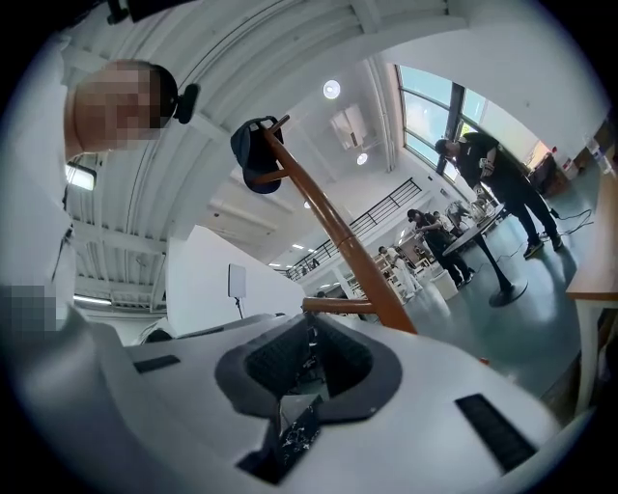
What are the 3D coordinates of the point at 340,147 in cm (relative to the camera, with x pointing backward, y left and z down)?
(-504.7, -122.3, -377.0)

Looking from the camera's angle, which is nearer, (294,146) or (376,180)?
(294,146)

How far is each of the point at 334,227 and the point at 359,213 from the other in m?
6.921

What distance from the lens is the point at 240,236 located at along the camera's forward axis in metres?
7.491

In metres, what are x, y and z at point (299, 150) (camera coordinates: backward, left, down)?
(-4.774, 0.337, -3.395)

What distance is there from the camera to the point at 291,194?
21.785 feet

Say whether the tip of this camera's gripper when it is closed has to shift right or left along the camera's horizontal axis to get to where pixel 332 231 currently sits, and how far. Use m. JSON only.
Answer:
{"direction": "right", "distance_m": 0.042}

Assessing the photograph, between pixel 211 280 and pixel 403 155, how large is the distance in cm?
753.6

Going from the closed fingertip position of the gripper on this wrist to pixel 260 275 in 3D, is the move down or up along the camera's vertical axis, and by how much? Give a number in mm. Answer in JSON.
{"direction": "down", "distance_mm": 753}

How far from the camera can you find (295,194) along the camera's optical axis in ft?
22.124

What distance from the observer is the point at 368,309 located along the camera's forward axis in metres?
0.169

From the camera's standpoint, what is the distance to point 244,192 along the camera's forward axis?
566.3 cm

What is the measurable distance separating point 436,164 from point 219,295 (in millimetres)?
7092

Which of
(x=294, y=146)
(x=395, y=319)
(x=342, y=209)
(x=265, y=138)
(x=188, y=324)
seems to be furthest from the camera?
(x=342, y=209)

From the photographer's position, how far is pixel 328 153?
17.207 feet

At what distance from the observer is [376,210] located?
19.923 ft

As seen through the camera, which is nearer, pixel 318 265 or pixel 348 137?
pixel 348 137

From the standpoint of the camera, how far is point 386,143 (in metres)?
4.622

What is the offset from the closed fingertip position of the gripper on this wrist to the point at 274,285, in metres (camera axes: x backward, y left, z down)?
(-3.702, 0.923, 1.081)

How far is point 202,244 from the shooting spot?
89.95 inches

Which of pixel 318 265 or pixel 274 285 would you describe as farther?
pixel 318 265

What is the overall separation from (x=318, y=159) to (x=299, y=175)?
19.991ft

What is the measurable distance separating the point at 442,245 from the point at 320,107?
4.914 meters

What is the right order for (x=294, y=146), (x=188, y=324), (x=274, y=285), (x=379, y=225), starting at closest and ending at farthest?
(x=188, y=324)
(x=274, y=285)
(x=294, y=146)
(x=379, y=225)

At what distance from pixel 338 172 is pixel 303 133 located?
256.5 cm

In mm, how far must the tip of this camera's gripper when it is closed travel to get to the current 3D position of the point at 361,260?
116

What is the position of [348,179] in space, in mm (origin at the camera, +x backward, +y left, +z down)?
(-6739, -1922, -3129)
